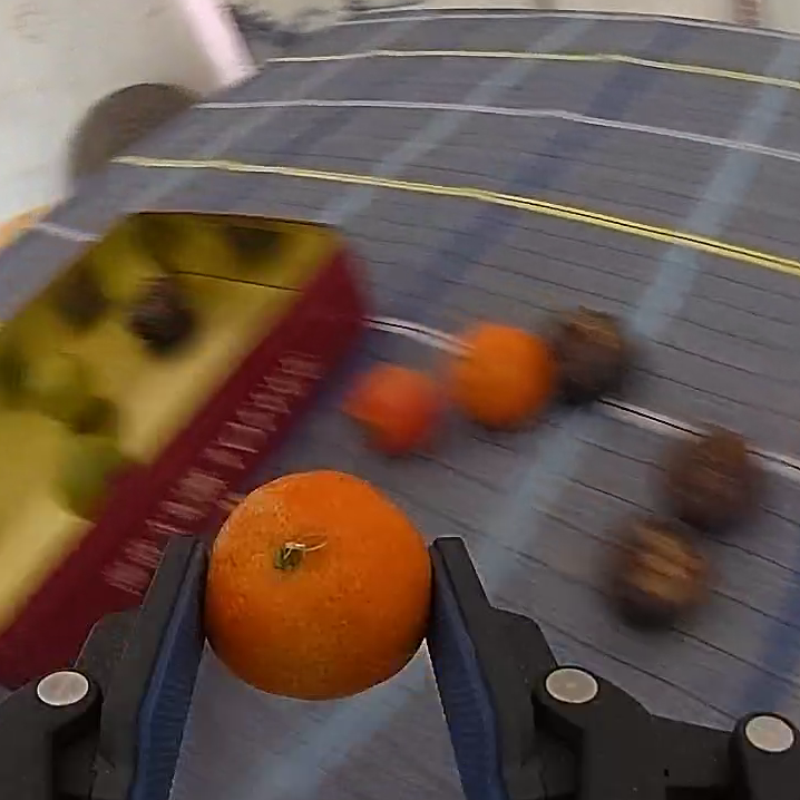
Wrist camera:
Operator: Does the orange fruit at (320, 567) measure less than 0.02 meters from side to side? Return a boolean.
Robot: false
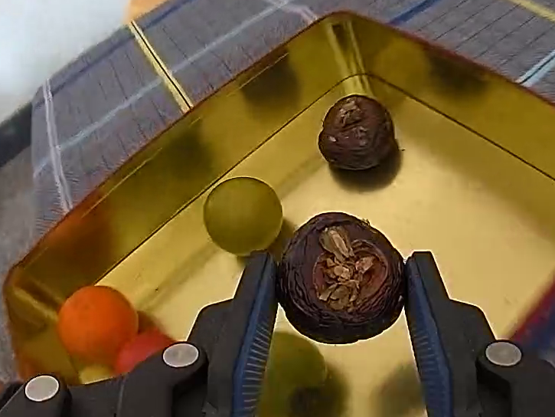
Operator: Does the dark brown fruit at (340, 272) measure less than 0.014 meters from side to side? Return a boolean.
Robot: false
